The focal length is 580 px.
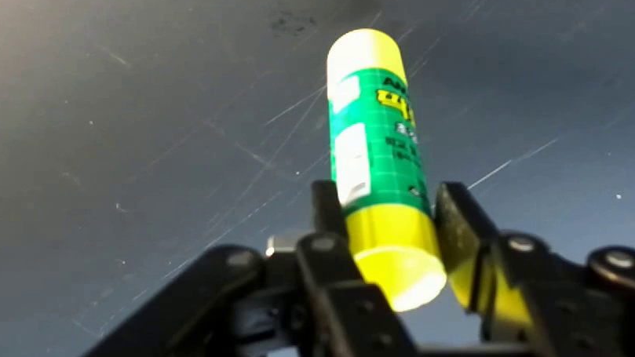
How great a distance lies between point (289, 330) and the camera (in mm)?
122

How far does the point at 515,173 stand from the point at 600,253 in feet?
0.598

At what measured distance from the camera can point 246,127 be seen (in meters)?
0.293

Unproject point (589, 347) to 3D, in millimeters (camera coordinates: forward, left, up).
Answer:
(91, -41, -26)

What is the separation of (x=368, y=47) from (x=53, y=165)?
7.95 inches

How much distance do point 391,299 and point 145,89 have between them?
178 mm

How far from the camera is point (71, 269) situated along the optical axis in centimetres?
37.8

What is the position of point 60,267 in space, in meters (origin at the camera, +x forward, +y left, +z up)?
(0.377, 0.171, -0.059)

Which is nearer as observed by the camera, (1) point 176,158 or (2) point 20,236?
(1) point 176,158

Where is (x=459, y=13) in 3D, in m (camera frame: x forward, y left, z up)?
(0.247, -0.061, 0.071)

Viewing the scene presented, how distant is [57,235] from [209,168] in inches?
4.73

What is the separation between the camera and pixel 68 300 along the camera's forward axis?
40.2cm

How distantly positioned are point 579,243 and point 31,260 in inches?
13.36

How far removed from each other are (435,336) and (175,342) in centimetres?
33.0

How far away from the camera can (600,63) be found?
0.852 ft

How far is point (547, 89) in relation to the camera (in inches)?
10.63

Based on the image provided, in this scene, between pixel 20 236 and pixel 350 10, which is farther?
pixel 20 236

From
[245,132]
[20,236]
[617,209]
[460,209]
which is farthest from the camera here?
[20,236]

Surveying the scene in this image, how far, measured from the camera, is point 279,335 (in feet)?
0.401

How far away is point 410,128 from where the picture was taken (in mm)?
189

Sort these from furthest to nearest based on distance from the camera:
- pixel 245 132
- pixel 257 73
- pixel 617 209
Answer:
pixel 617 209 > pixel 245 132 > pixel 257 73

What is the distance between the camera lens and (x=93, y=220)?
1.134 ft

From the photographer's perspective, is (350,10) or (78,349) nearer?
(350,10)
